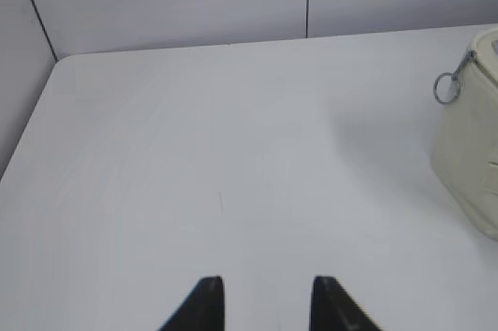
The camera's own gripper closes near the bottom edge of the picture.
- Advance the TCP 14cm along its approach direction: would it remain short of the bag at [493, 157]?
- Yes
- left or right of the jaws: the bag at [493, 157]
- right
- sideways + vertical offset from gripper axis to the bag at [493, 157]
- Right by 18.8cm and down by 3.9cm
